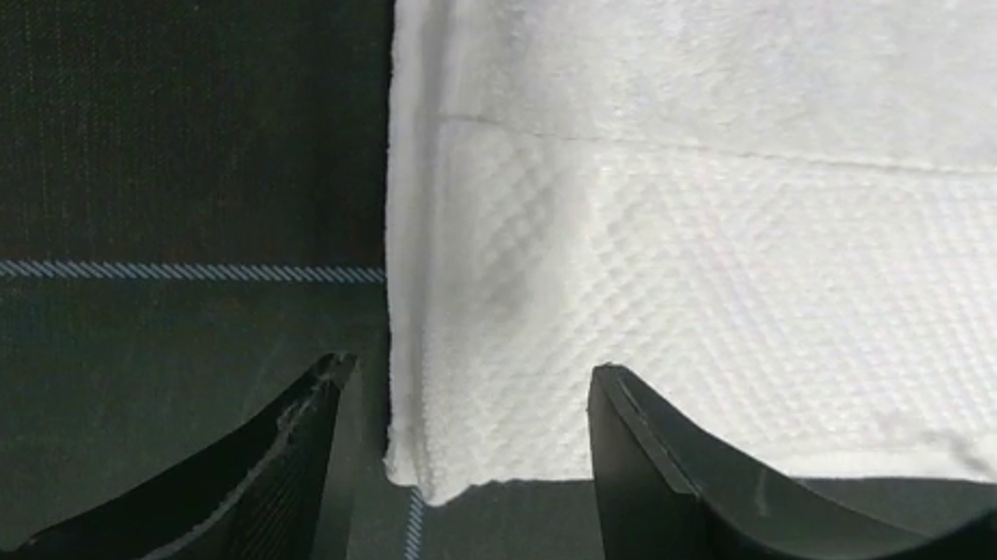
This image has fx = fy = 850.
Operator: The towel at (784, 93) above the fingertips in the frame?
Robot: yes
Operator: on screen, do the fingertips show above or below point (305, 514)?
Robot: above
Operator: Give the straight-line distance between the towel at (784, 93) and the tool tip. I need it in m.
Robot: 0.087 meters
